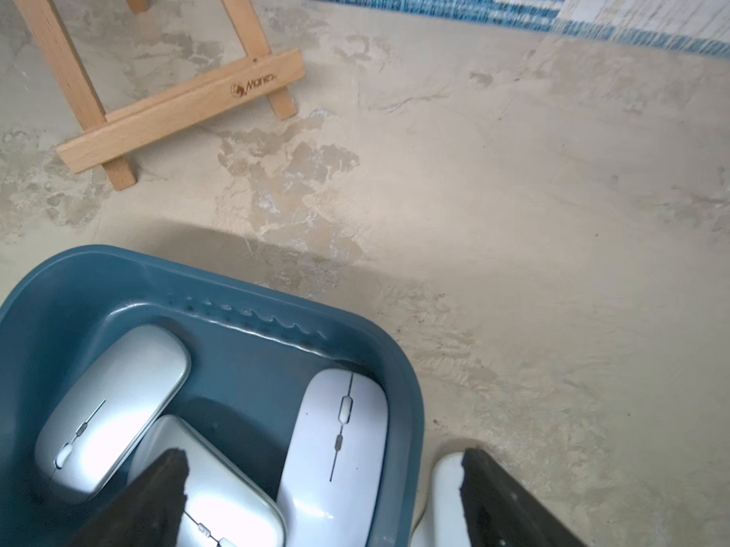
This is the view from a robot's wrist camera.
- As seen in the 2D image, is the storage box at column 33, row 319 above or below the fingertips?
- above
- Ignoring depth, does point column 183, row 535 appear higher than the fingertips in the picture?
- no
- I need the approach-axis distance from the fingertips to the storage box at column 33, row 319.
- approximately 0.109 m
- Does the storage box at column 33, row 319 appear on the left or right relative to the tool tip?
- left
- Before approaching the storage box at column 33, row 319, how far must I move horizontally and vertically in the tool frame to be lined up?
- 0.184 m to the left, then 0.021 m down
